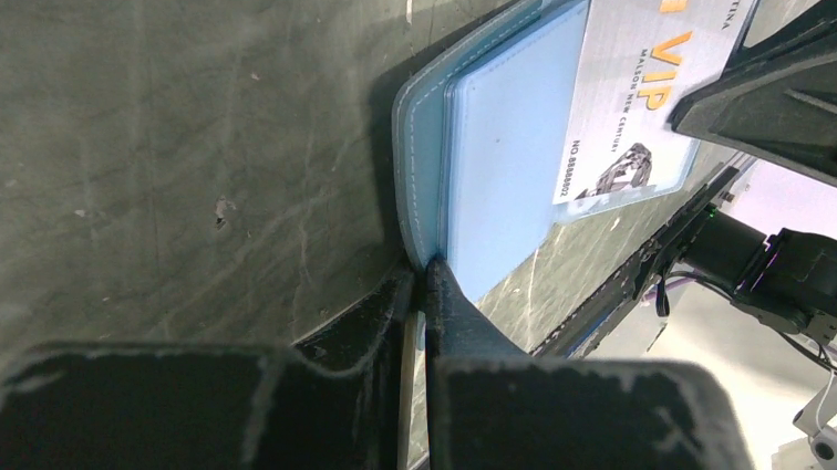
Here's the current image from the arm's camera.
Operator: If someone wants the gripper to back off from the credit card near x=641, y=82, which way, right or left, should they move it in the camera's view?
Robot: left
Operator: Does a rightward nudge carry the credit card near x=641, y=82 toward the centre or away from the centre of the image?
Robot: away from the centre
